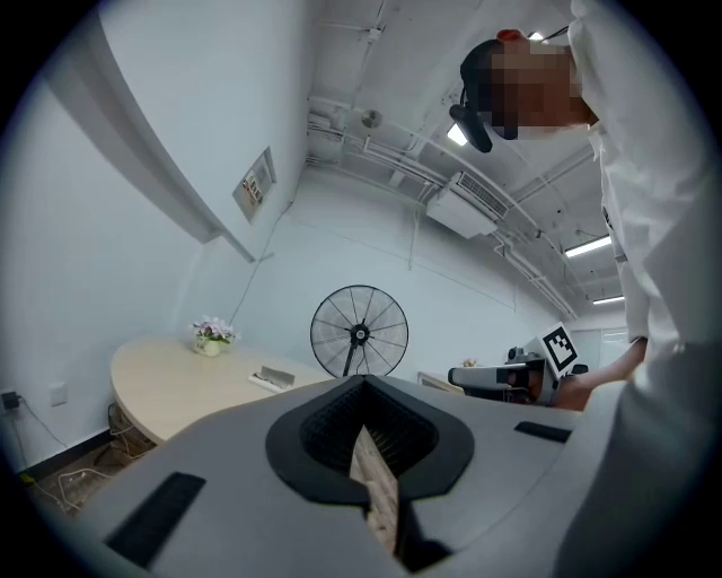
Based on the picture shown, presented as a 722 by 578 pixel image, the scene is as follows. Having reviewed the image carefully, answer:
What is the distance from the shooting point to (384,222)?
2319mm

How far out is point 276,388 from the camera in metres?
0.563

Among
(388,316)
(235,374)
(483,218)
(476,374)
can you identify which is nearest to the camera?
(476,374)

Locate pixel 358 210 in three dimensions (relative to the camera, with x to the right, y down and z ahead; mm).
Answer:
(-30, -1113, 2252)

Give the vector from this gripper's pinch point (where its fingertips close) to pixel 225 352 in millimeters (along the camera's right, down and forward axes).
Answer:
(-738, 287, 638)

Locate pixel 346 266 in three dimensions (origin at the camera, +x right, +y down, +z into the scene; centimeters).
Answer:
(-16.6, -28.5, 208.4)

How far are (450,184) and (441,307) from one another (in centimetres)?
169.2

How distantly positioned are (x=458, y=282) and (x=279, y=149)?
2.907 meters

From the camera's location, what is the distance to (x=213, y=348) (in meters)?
0.626

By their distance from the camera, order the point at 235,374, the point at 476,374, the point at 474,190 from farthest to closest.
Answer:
1. the point at 474,190
2. the point at 235,374
3. the point at 476,374

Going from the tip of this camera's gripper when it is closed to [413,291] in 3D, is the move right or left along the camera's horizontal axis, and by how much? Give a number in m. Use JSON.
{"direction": "right", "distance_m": 0.715}

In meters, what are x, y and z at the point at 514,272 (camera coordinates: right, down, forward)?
(3.434, -0.386, 3.009)

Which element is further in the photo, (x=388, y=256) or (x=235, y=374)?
(x=388, y=256)

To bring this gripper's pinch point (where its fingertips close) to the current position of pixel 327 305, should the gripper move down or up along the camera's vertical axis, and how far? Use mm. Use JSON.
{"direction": "down", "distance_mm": 71}

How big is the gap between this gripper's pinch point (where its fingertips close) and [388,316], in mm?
1307

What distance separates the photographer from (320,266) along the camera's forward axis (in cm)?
200.3

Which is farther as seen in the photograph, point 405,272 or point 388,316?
point 405,272

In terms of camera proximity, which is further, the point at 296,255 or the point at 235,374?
the point at 296,255

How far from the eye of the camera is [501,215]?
6.102ft

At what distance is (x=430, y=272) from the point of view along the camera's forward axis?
2.380 m

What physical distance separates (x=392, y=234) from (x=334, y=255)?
0.887 meters

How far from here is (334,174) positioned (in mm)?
2217

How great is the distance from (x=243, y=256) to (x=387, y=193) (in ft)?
7.128

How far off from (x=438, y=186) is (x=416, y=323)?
193.6 centimetres

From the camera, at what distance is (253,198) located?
4.208ft

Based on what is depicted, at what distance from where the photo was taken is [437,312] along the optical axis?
7.545 feet

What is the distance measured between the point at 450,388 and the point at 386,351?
90.0 centimetres
